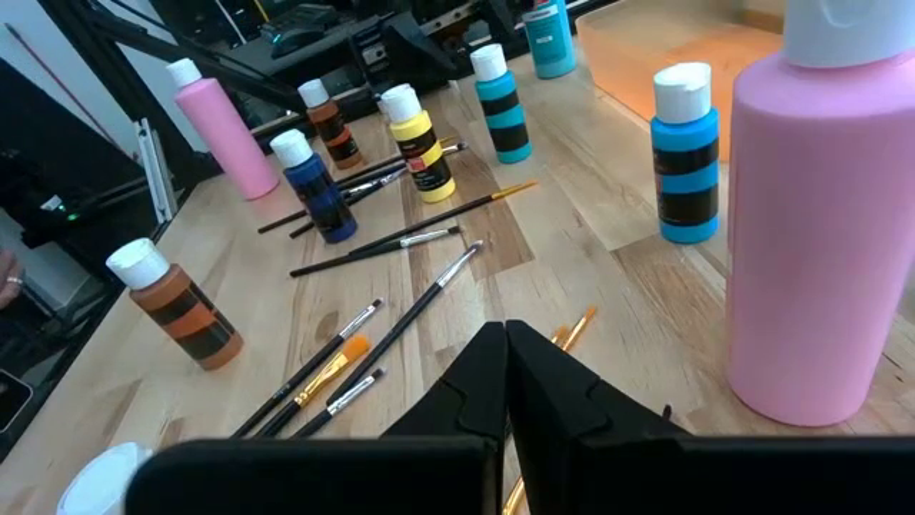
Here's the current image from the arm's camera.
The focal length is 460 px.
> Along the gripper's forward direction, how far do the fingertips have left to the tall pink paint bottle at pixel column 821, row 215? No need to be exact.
3 centimetres along the approach axis.
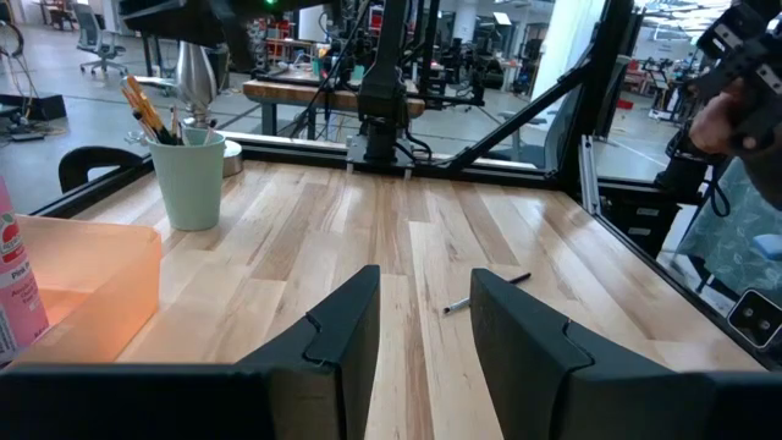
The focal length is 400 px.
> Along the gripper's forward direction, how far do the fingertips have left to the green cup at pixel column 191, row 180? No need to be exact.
34 centimetres along the approach axis.
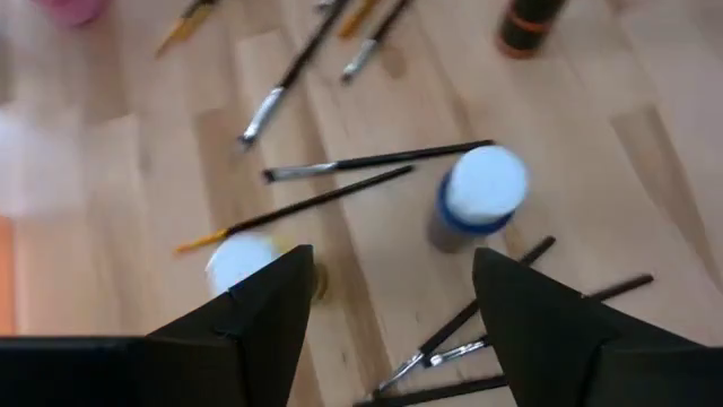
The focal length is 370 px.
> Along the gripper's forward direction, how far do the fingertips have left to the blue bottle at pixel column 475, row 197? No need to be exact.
4 centimetres along the approach axis.
